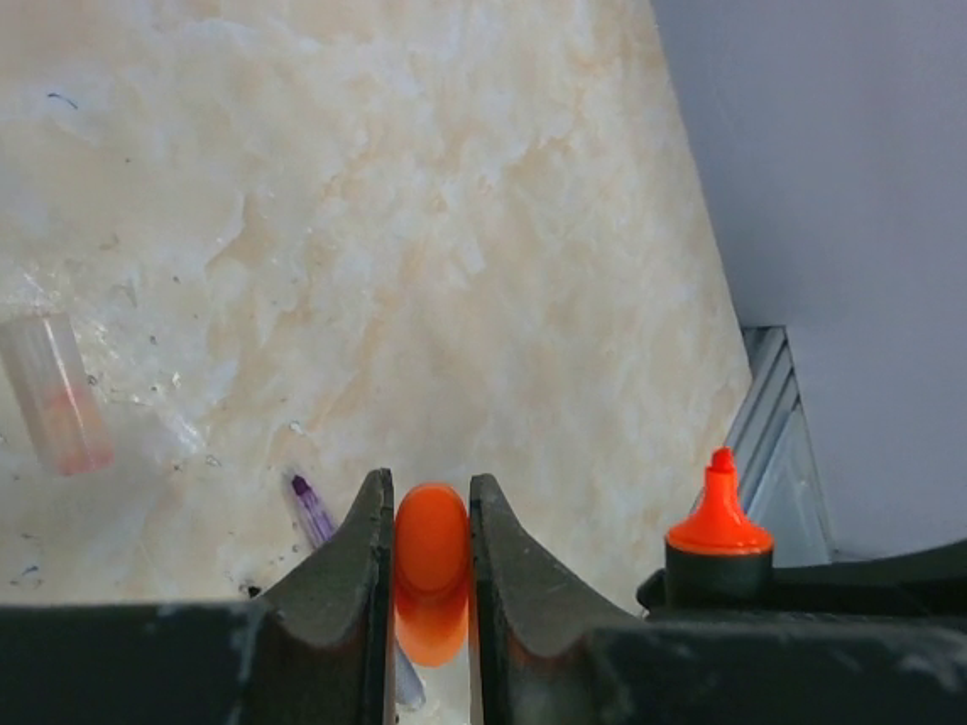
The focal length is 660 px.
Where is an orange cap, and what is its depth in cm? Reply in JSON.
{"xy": [717, 528], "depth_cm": 17.4}
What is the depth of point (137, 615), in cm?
3.5
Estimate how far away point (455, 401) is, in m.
0.266
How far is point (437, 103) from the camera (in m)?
0.250
